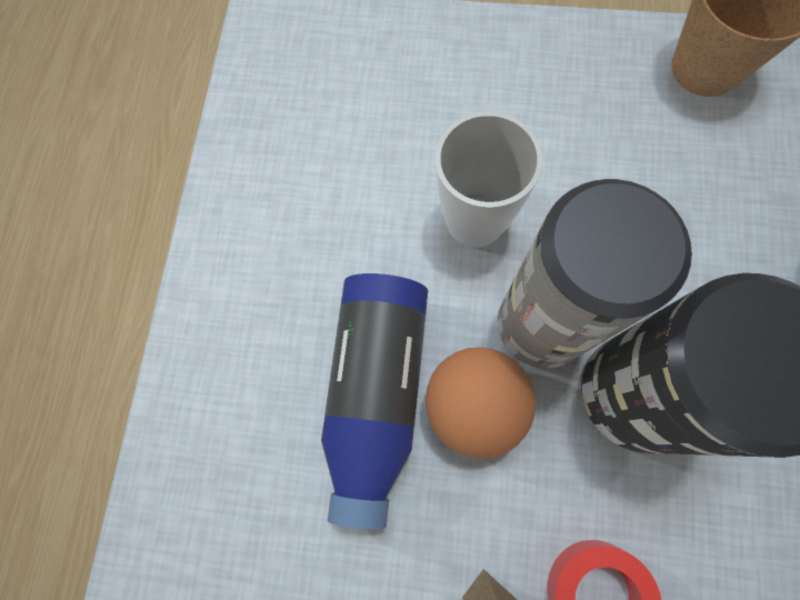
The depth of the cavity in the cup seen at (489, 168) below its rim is 7.3 cm.
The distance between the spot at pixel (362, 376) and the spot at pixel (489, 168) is 14.2 cm.
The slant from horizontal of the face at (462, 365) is 43 deg.
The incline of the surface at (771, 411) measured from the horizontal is 0 deg.
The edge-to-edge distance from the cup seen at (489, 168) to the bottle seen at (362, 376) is 3.8 cm.
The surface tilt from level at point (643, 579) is 0 deg.
